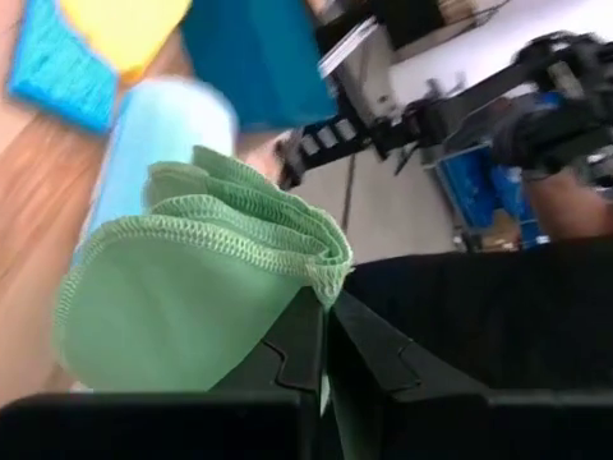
**Question:** what is distance of pixel 511,196 to the camera
**Answer:** about 517 centimetres

**Question:** Please estimate how far pixel 474,59 lies from pixel 221,41.
**Answer:** about 417 centimetres

**Question:** What's the spatial distance between pixel 511,196 and pixel 55,290?
**Answer:** about 561 centimetres

**Question:** Depth reading at pixel 451,49?
**Answer:** about 402 centimetres

**Question:** What's the z-distance of pixel 262,290 from the camera?
**Answer:** about 11 centimetres

**Question:** Work out how far pixel 55,290 is from the camera's viewpoint.
**Answer:** about 24 centimetres

